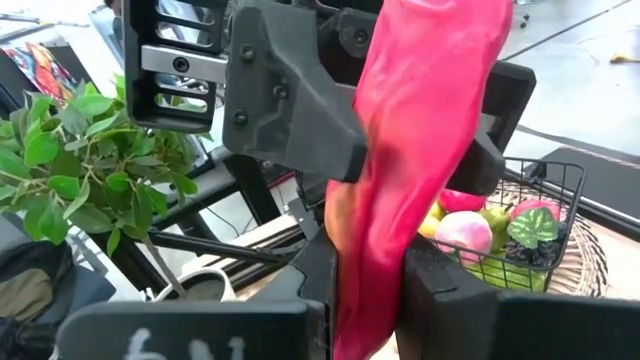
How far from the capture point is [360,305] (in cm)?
8.6

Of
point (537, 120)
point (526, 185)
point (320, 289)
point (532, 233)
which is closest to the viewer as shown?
point (320, 289)

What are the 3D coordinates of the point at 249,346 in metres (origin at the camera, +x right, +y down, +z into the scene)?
(-0.009, 0.019, 0.037)

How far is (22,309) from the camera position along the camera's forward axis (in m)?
1.31

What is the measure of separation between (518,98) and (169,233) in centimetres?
58.0

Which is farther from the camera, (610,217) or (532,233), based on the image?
(610,217)

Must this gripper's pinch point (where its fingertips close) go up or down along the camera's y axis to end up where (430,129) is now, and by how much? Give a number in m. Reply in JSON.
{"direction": "up", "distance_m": 0.031}

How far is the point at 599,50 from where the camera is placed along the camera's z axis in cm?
323.6

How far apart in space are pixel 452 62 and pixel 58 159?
34.8 cm

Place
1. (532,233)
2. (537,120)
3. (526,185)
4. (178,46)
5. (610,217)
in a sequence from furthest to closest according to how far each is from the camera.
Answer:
(537,120)
(526,185)
(610,217)
(532,233)
(178,46)

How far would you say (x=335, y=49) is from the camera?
0.15 metres

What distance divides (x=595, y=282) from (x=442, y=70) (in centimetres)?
54.7

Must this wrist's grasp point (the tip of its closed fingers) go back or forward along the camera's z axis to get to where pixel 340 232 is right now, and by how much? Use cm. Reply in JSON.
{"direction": "back", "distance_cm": 2.4}

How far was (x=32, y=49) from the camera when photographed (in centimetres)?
366.2

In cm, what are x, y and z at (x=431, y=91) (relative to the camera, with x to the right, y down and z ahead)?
(2.6, -2.2, 8.0)

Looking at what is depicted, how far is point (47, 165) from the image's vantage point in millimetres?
294

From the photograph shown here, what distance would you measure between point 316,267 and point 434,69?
55 millimetres

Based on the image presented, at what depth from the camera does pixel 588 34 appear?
11.850ft

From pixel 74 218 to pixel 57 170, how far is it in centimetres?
4.7

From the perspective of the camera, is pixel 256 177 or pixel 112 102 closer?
pixel 112 102

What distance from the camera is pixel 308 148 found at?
0.10 meters

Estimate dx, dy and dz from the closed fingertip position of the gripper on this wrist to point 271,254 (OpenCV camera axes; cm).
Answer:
(-12.3, 13.6, 57.1)

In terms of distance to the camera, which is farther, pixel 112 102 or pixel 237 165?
pixel 237 165

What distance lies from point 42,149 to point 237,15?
0.922ft

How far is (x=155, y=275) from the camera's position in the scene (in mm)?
605

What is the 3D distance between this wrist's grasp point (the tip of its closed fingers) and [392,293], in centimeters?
2.9

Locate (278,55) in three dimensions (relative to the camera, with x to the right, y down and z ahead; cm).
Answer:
(-1.6, -4.2, 11.0)
